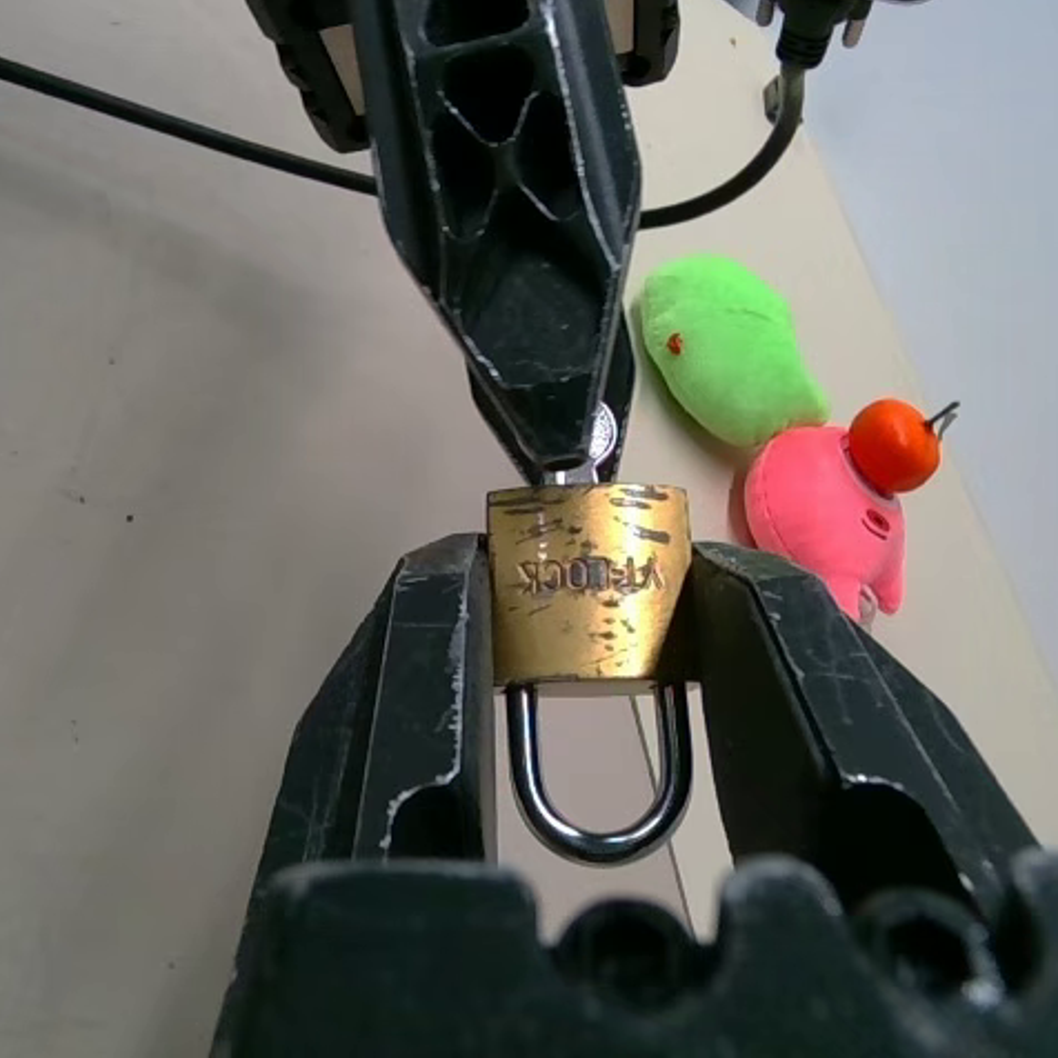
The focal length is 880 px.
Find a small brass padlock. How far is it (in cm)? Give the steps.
Pixel: (590, 559)
Endpoints: (589, 485), (589, 863)
Apparent size = 863 − 485 = 378 px
True size ≈ 4.1 cm
Depth = focal length × true size ÷ apparent size = 880 × 4.1 ÷ 378 = 9.5 cm
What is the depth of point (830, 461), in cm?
39.3
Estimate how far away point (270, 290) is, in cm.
27.9
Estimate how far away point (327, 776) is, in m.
0.065
